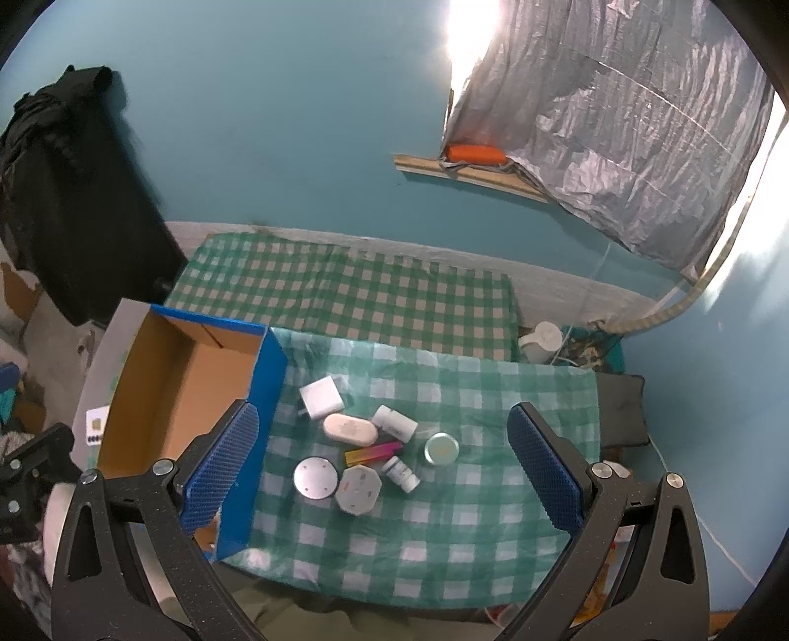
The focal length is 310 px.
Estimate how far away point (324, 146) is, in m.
0.701
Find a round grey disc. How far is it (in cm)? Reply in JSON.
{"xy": [315, 478], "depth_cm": 34.8}
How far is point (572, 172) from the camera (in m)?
0.603
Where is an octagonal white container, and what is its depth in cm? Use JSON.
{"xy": [358, 490], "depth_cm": 34.9}
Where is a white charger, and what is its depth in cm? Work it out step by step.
Location: (321, 396)
Edge pixels: (313, 382), (328, 415)
Apparent size = sqrt((328 - 313)**2 + (415 - 382)**2) = 36 px
Real size ~ 5.1 cm
Depth = focal length * real size / apparent size = 310 * 5.1 / 36 = 43.9 cm
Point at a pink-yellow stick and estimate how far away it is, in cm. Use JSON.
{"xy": [373, 453], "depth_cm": 38.2}
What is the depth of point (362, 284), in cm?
94.2
